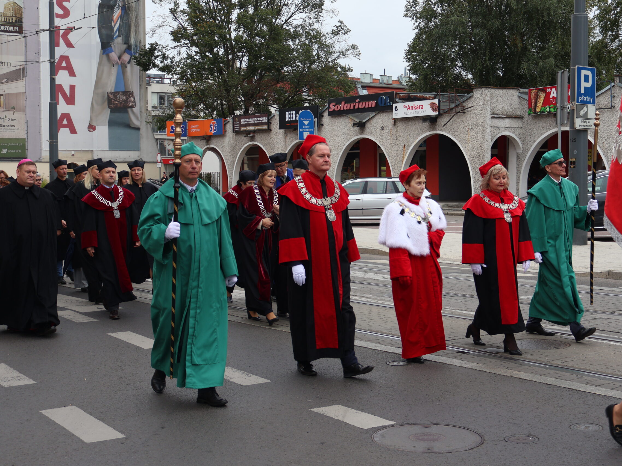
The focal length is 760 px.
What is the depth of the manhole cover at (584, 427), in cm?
485.2
